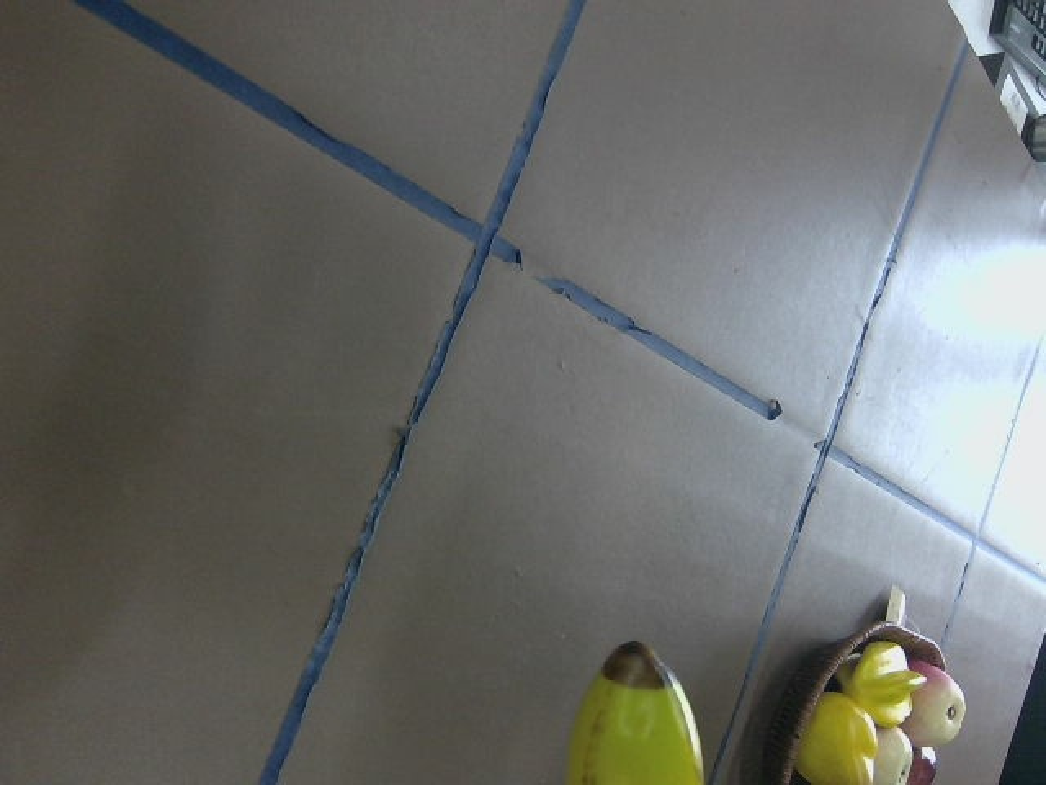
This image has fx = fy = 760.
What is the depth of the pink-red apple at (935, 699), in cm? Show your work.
True size ≈ 7.1 cm
Edges: (929, 746), (939, 670)
Apparent size = √((939 − 929)² + (746 − 670)²) = 77 px
Depth = focal length × true size / apparent size = 760 × 7.1 / 77 = 70.1 cm
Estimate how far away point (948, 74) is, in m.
0.67
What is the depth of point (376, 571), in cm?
38.7
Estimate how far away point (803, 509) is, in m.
0.64
